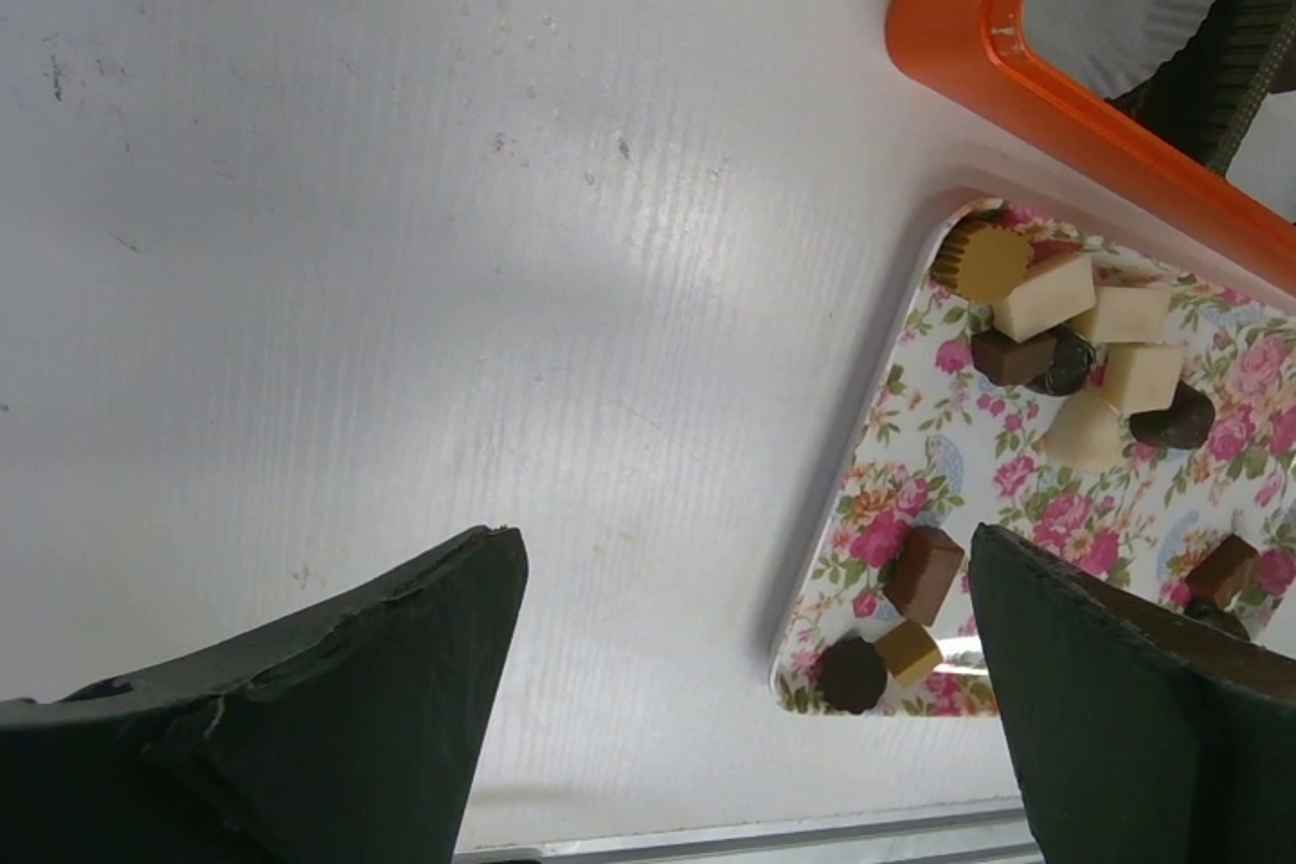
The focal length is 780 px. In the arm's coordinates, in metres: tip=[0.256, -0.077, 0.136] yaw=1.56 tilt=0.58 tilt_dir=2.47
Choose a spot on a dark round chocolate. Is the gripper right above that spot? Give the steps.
Dark round chocolate: at (852, 674)
Where the gripper would land: (605, 352)
Error right in the picture ≈ 0.088 m
Error up in the picture ≈ -0.143 m
Picture right, in the arm's axes = (cos(yaw), sin(yaw)) = (cos(1.56), sin(1.56)) = (0.011, 1.000)
Picture up, in the arm's axes = (-sin(yaw), cos(yaw)) = (-1.000, 0.011)
Move = error right · picture right + error up · picture up = 0.088 · (0.011, 1.000) + (-0.143) · (-1.000, 0.011) = (0.144, 0.086) m
Goal = tip + move = (0.256, -0.077) + (0.144, 0.086) = (0.400, 0.009) m
Length of the move = √(0.144² + 0.086²) = 0.168 m
Lined up (within 0.02 m)? 0.168 ≥ 0.02, so no
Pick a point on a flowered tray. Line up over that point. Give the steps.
Flowered tray: at (947, 468)
Where the gripper would land: (605, 352)
Error right in the picture ≈ 0.133 m
Error up in the picture ≈ -0.063 m
Picture right, in the arm's axes = (cos(yaw), sin(yaw)) = (cos(1.56), sin(1.56)) = (0.011, 1.000)
Picture up, in the arm's axes = (-sin(yaw), cos(yaw)) = (-1.000, 0.011)
Move = error right · picture right + error up · picture up = 0.133 · (0.011, 1.000) + (-0.063) · (-1.000, 0.011) = (0.064, 0.132) m
Goal = tip + move = (0.256, -0.077) + (0.064, 0.132) = (0.320, 0.055) m
Length of the move = √(0.064² + 0.132²) = 0.147 m
Already lined up (within 0.02 m)? 0.147 ≥ 0.02, so no
